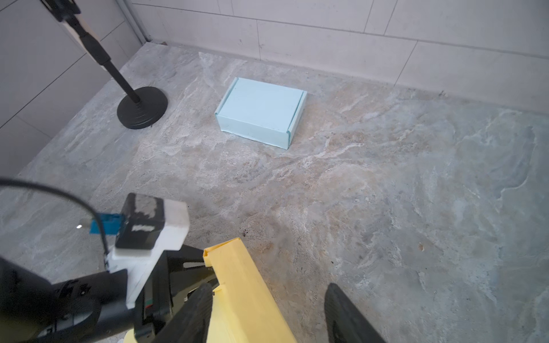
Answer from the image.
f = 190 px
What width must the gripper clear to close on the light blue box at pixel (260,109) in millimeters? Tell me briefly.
Roughly 113 millimetres.

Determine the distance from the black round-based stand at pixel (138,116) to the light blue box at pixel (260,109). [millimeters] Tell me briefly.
roughly 279 millimetres

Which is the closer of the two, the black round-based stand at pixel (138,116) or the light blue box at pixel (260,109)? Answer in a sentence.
It looks like the light blue box is nearer.

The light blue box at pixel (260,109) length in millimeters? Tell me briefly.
Around 163 millimetres, longest side.

